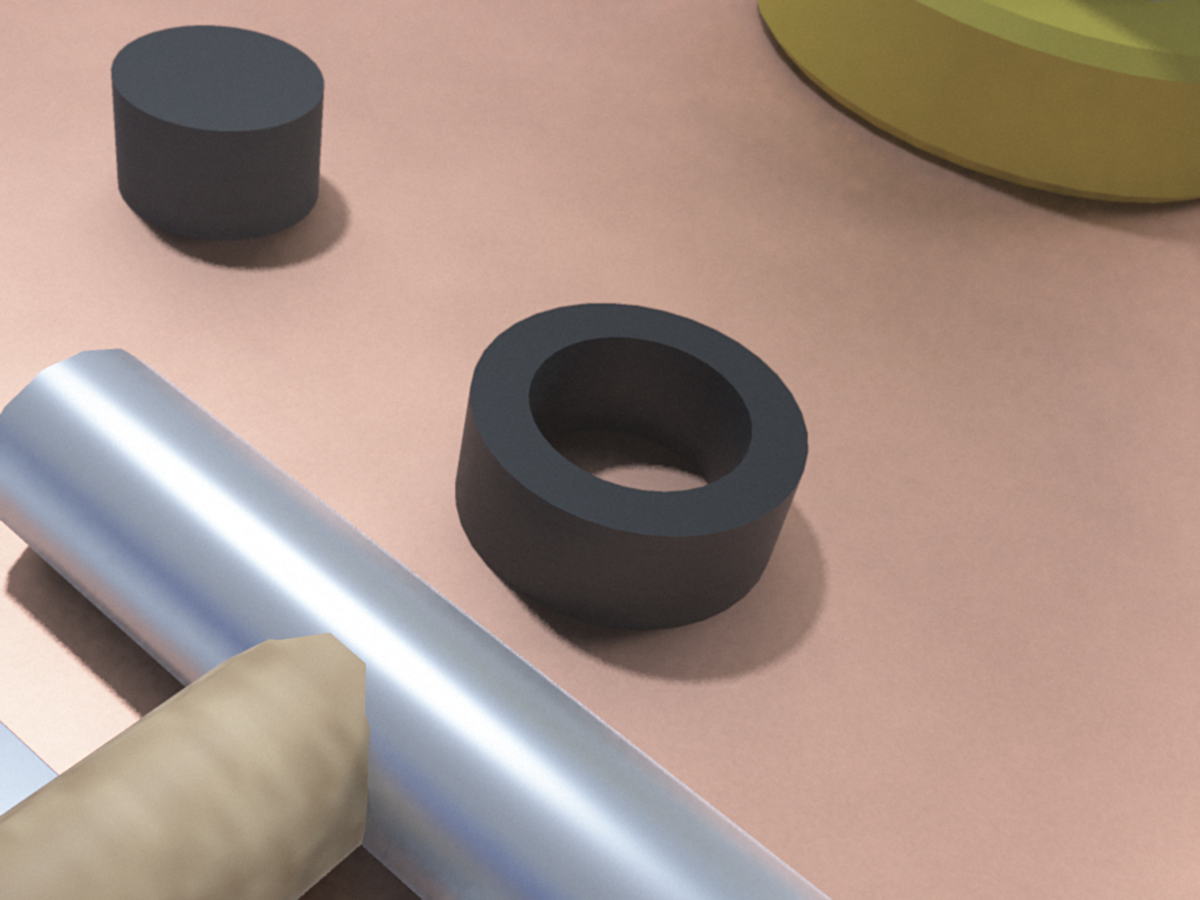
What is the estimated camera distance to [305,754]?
142 millimetres

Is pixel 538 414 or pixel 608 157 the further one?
pixel 608 157

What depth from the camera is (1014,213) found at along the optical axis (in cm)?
29.4

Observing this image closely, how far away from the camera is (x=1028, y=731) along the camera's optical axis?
0.192m

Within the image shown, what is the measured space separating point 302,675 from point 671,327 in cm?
8.8

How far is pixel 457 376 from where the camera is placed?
0.737 feet

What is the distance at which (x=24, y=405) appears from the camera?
0.169 metres

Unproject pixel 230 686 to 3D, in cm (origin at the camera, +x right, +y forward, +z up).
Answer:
(-3.8, 14.5, -2.4)

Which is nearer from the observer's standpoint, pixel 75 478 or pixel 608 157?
pixel 75 478

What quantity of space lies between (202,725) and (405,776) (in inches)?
0.83

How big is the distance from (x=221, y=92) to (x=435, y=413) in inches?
2.64

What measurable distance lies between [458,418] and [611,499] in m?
0.043

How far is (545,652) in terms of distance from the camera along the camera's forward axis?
0.187m

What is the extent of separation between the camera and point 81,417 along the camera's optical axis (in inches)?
6.58

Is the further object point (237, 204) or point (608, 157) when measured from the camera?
point (608, 157)

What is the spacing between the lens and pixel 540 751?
0.144m

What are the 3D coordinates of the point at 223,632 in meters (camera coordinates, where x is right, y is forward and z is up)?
(-0.041, 0.154, -0.020)
